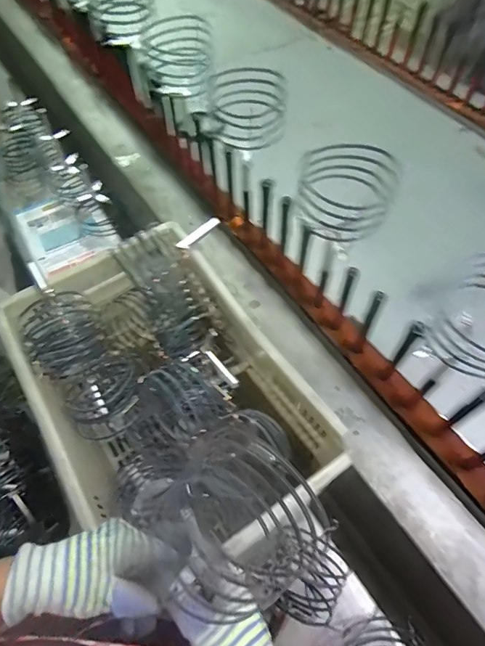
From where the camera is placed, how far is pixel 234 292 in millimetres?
723

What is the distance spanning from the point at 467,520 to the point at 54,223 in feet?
3.644

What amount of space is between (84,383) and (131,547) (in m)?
0.356

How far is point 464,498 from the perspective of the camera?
0.534m

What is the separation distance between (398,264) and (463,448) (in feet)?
2.311

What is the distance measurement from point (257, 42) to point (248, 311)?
4.416ft

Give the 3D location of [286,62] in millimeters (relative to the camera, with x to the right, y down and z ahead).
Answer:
(129, -766, 1220)

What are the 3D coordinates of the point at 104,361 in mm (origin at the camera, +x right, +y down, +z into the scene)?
(-225, 64, 659)

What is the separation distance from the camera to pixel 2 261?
3.694 feet

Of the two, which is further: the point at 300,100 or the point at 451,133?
the point at 300,100

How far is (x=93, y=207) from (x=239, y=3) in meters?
0.960

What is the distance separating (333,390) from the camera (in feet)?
2.034

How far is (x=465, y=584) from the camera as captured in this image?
488mm

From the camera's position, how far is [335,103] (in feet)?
3.944

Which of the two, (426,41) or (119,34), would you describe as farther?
(426,41)

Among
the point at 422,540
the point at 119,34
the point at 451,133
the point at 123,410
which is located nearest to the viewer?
the point at 422,540

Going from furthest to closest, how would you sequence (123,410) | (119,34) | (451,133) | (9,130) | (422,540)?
(9,130)
(451,133)
(119,34)
(123,410)
(422,540)

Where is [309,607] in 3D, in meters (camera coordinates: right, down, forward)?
(0.098, 0.415, 0.584)

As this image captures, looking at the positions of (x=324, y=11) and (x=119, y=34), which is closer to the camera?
(x=119, y=34)

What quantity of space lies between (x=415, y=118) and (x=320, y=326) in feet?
2.486

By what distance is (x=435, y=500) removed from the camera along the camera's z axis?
55.4 cm

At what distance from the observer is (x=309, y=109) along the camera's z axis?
1.229 meters

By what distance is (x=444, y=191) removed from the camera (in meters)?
1.024
